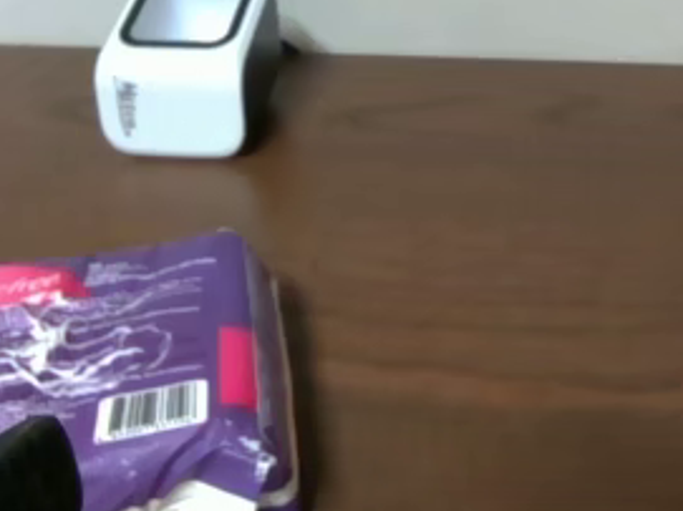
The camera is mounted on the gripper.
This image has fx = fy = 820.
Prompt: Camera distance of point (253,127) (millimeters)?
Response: ~504 mm

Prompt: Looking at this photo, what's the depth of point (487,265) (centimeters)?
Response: ~39.2 cm

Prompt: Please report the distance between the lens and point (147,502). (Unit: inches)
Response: ~10.1 in

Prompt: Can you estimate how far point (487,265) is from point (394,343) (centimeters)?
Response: ~6.7 cm

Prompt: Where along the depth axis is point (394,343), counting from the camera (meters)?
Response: ~0.357 m

